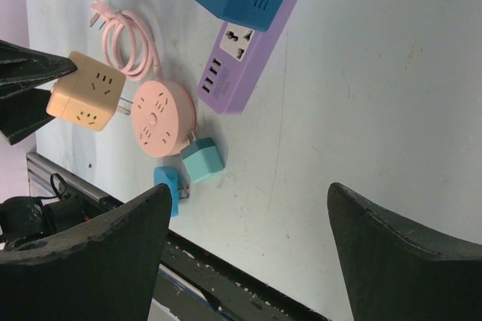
Scanning the camera image from right to left, does the beige cube socket show up later than the gripper? yes
Moving from the purple power strip to the beige cube socket, does the horizontal pixel coordinate increase? no
